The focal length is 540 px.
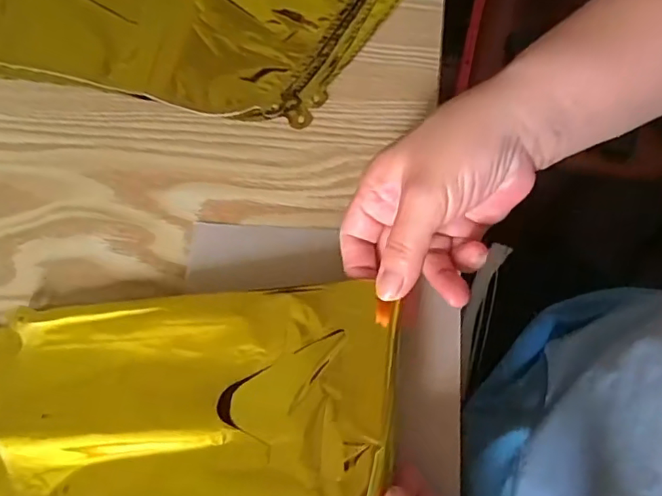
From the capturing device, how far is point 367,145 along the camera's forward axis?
36.2cm

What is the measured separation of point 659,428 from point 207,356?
23.0 cm

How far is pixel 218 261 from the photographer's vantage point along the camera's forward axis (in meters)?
0.337

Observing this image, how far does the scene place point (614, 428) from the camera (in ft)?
0.928

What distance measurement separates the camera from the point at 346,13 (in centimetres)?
40.2

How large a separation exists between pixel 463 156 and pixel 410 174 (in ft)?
0.086

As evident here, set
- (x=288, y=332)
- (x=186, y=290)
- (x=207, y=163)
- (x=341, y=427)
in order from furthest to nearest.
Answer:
(x=207, y=163) → (x=186, y=290) → (x=288, y=332) → (x=341, y=427)

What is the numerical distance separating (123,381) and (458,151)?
21.3 centimetres

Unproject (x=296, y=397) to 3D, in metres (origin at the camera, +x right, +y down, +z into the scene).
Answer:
(-0.017, 0.076, 0.271)

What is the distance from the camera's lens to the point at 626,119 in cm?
27.8

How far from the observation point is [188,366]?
0.294 m

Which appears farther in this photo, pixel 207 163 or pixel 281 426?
pixel 207 163

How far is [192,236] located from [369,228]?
4.55 inches

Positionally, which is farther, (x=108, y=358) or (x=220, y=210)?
(x=220, y=210)

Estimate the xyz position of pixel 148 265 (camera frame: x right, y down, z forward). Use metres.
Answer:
(-0.110, 0.012, 0.340)

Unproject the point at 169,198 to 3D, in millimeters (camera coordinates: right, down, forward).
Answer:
(-101, -30, 358)

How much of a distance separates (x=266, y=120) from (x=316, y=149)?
0.040 meters

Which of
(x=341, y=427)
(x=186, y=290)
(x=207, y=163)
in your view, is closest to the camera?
(x=341, y=427)

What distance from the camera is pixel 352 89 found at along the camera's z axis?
0.382 meters

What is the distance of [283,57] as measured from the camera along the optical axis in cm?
38.7

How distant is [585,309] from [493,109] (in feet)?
0.875

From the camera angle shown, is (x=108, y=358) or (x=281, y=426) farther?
(x=108, y=358)

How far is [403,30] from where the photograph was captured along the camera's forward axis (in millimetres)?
396
